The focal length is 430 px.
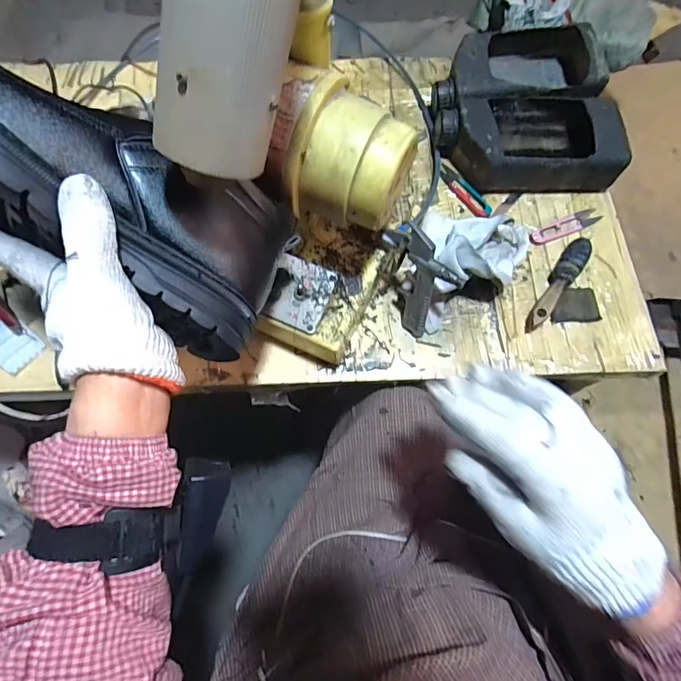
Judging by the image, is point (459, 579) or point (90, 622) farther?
point (459, 579)

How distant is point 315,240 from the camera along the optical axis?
48.0 cm

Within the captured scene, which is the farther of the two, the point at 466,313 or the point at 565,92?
the point at 565,92

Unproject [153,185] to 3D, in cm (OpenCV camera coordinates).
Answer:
(-12.4, -10.2, 28.6)

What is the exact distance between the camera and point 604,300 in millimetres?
518

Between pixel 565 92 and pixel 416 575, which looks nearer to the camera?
pixel 416 575

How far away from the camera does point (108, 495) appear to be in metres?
0.23

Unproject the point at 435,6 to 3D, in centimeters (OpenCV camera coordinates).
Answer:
(32.8, -115.1, 149.1)

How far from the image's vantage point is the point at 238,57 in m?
0.21

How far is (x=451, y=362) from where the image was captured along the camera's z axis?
0.49 meters

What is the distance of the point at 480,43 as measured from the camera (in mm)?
579

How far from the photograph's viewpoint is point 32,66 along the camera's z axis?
0.63 meters

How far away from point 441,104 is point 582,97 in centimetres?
18.1

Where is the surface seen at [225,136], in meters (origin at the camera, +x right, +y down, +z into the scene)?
(-0.061, -0.109, 0.230)

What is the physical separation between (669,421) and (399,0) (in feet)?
5.27

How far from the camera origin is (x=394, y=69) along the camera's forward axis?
2.114 feet

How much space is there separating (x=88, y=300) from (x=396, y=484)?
33.3 cm

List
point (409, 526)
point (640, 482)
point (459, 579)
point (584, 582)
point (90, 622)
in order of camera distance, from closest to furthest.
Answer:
1. point (90, 622)
2. point (584, 582)
3. point (459, 579)
4. point (409, 526)
5. point (640, 482)

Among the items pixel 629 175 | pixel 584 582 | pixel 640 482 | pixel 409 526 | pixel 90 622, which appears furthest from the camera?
pixel 629 175

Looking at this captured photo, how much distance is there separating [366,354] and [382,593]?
0.23 m

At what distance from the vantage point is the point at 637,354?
19.47 inches

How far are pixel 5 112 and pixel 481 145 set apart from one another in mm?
467

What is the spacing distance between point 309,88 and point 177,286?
0.19 meters
